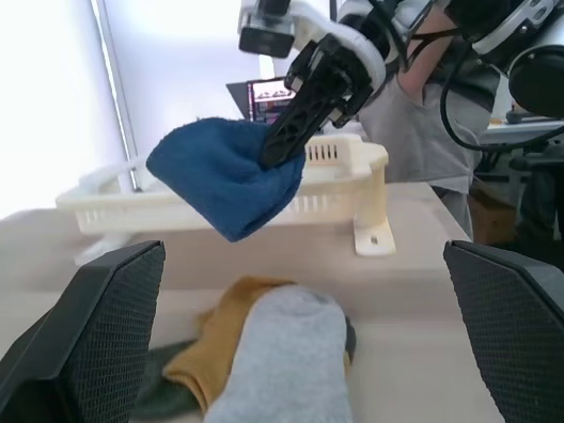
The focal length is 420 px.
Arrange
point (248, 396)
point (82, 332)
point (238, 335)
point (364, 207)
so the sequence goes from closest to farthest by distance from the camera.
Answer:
1. point (82, 332)
2. point (248, 396)
3. point (238, 335)
4. point (364, 207)

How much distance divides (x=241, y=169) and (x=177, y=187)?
44 millimetres

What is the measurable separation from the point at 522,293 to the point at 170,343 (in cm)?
32.5

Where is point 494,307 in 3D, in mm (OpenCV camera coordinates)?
(41, 19, 82)

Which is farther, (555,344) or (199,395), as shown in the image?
(199,395)

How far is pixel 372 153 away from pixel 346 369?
0.268 meters

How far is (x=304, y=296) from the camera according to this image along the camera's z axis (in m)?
0.356

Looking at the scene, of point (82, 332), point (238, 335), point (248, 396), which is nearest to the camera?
point (82, 332)

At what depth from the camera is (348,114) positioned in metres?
0.306

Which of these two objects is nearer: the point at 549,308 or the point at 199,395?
the point at 549,308

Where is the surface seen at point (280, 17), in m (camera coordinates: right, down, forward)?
(-0.001, -0.127, 0.279)

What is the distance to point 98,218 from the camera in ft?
1.503

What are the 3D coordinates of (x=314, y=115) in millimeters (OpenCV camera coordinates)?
(23, -66, 297)

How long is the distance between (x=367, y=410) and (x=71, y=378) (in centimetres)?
23.8

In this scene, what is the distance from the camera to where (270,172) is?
0.295m

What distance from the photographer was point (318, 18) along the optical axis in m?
0.290

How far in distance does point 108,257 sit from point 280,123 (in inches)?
8.94

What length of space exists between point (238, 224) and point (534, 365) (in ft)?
0.743

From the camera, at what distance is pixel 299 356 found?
0.947 feet

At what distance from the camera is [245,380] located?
27.2 centimetres

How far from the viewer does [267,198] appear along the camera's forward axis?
285mm

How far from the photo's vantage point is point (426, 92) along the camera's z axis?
34.89 inches

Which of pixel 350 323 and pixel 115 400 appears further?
pixel 350 323
